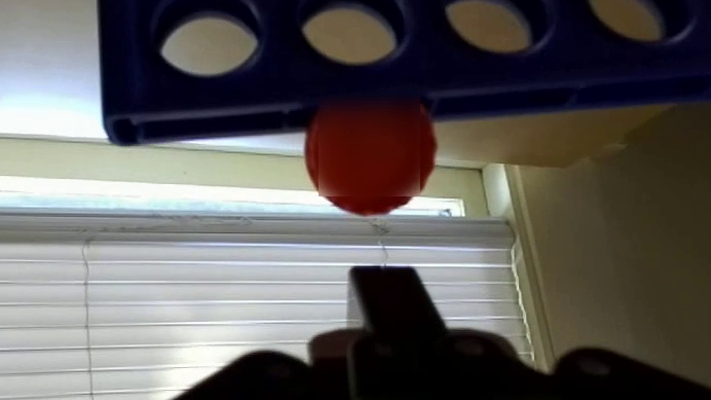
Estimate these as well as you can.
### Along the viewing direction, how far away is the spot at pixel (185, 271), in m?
0.751 m.

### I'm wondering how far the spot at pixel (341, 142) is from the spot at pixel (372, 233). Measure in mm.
670 mm.

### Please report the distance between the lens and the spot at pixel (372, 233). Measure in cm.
84.1 cm.

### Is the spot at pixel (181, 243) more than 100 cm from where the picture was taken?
No.

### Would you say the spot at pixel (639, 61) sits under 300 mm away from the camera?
Yes.

